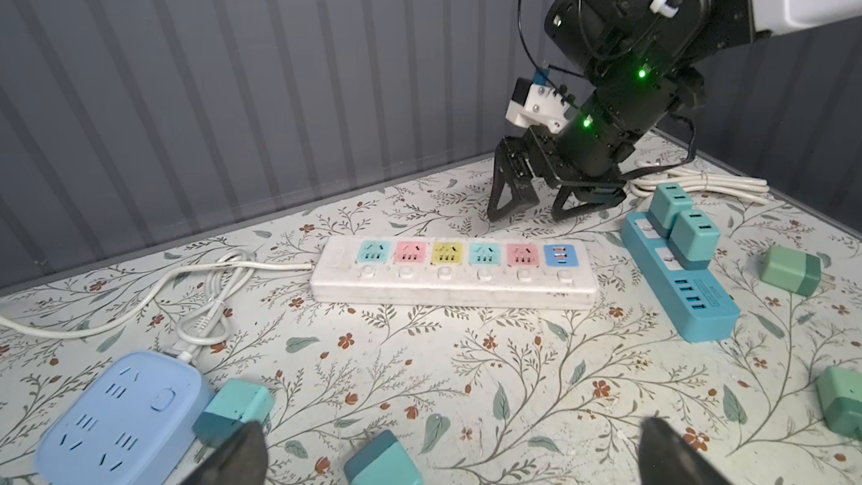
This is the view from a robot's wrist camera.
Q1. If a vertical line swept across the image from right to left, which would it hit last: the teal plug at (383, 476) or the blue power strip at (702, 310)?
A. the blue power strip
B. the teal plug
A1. B

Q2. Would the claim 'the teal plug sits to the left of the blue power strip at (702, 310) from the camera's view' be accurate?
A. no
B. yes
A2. B

